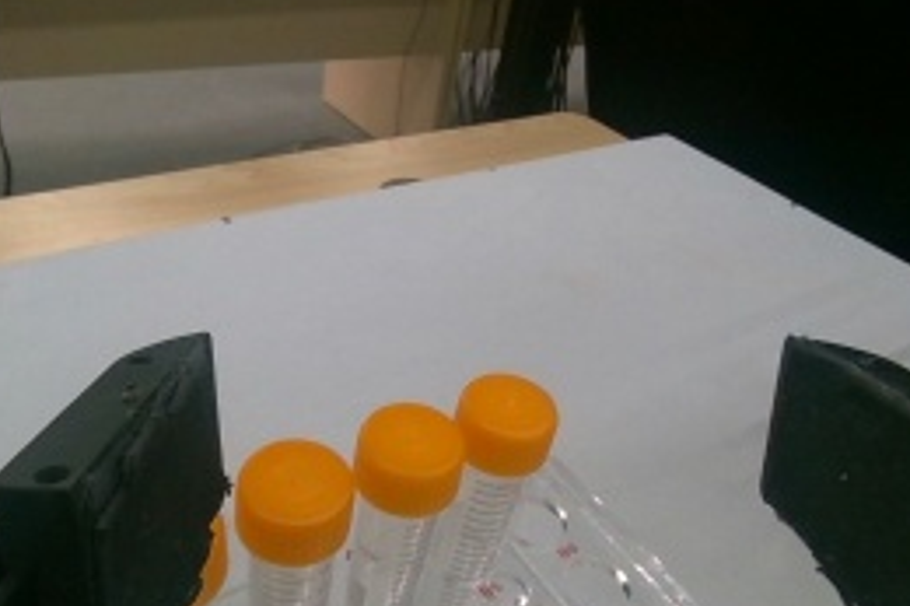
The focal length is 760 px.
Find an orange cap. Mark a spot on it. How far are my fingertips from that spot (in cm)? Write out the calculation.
Where the fingertips would meet: at (483, 384), depth ≈ 11.2 cm
Orange cap: at (295, 485), depth ≈ 13.2 cm
Forward = object depth - fingertip depth = 13.2 - 11.2 = 2.0 cm
Right of the fingertips ≈ -3.1 cm
Down from the fingertips ≈ 1.8 cm
Total distance = √(forward² + right² + down²) = √(2.0² + (-3.1)² + 1.8²) = 4.1 cm
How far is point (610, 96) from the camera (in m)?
1.501
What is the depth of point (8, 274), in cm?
36.4
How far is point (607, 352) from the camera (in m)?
0.387
